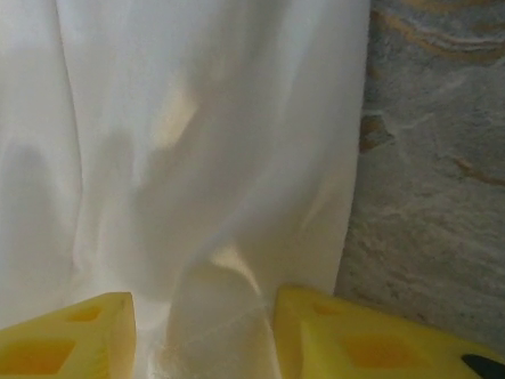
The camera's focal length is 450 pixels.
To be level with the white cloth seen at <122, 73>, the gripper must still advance 0.017 m.
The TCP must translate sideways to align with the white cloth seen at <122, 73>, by 0.017 m left.
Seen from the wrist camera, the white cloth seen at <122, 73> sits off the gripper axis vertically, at 0.046 m up.
